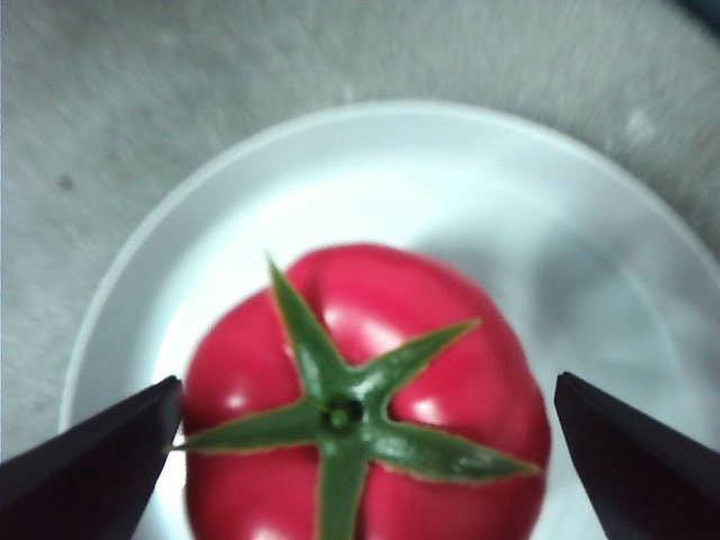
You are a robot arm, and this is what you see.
The surface at (379, 268): less than 62 mm from camera? Write 1 for yes and 0 for no.
=> 0
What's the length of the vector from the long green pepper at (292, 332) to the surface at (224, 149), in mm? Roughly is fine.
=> I don't see any long green pepper in this image.
What's the range from the camera to the plate at (450, 169), in mm? Roughly is fine.
=> 150 mm
Can you tell how far the tomato at (360, 394) is from the camera, in mm? Roughly is fine.
=> 86 mm
What's the distance from my viewpoint to the surface at (550, 398), in mm? Roughly is fine.
=> 141 mm
